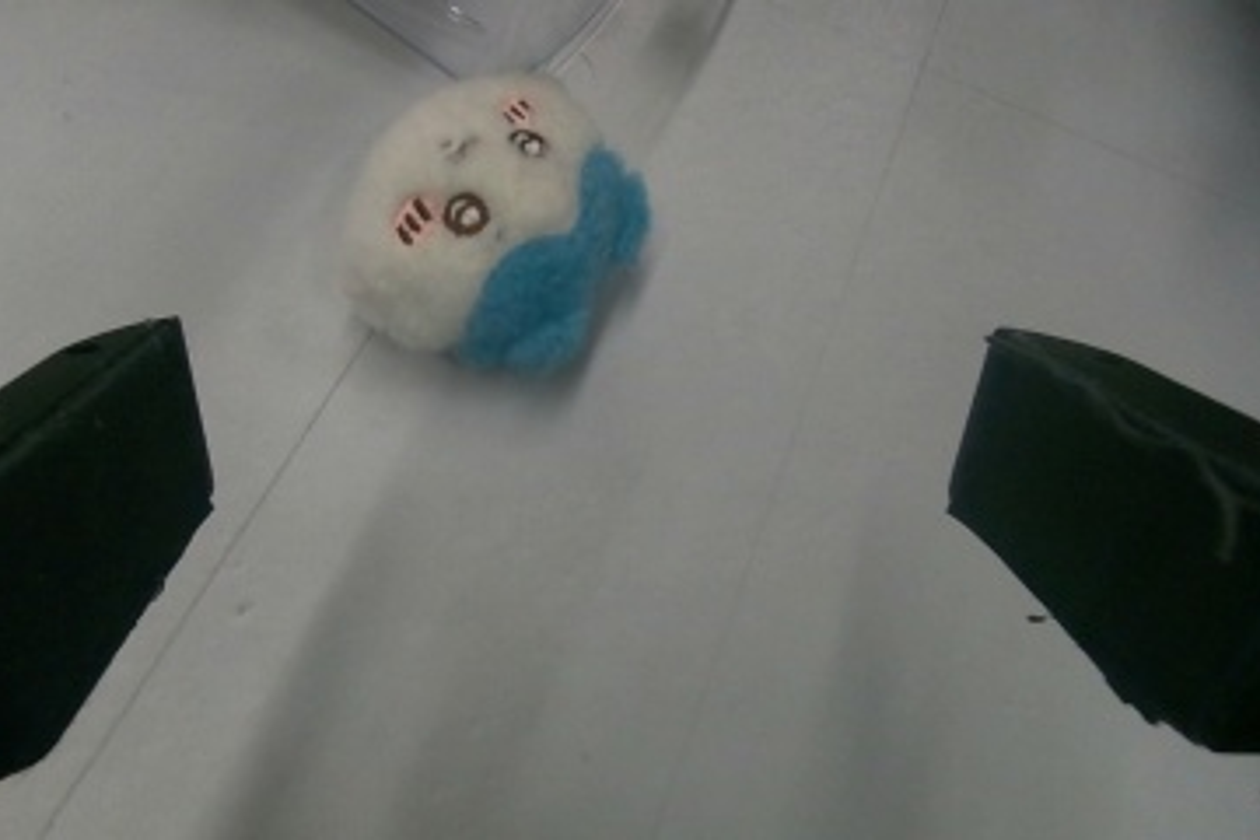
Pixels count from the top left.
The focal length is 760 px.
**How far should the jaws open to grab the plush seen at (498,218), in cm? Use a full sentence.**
The width across the plush seen at (498,218) works out to 5.1 centimetres.

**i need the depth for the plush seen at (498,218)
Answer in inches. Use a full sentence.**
The plush seen at (498,218) lies at roughly 5.4 inches from the camera.

